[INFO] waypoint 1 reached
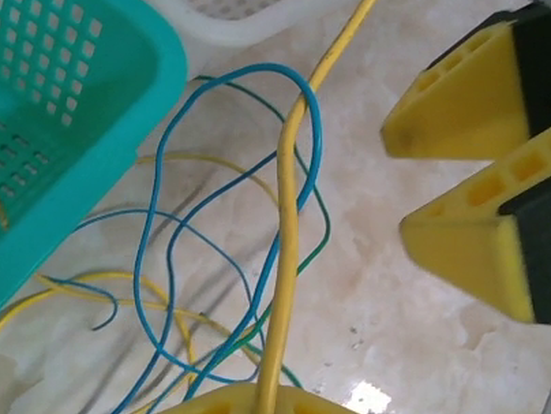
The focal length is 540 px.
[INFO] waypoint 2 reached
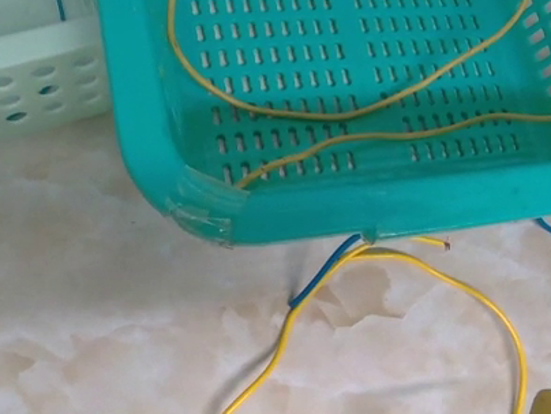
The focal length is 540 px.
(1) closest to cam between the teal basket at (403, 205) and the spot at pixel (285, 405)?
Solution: teal basket at (403, 205)
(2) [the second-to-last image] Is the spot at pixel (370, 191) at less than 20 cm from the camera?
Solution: No.
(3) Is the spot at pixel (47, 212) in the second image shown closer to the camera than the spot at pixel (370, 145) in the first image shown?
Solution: Yes.
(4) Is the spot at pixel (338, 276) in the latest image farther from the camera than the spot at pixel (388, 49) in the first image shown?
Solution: No.
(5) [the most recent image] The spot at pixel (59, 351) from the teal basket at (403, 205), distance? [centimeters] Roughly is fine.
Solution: 15
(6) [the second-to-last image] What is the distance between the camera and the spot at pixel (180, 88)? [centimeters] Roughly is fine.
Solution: 23
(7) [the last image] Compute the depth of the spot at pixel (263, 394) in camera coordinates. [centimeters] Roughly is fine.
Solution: 23
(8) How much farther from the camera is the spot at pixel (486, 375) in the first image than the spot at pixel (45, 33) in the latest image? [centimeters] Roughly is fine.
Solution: 21
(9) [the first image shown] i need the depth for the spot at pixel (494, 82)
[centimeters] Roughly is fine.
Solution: 21
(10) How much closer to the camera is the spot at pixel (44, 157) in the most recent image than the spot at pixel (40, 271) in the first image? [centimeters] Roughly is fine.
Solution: 5
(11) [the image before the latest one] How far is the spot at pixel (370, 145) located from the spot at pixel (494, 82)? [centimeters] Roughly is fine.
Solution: 20
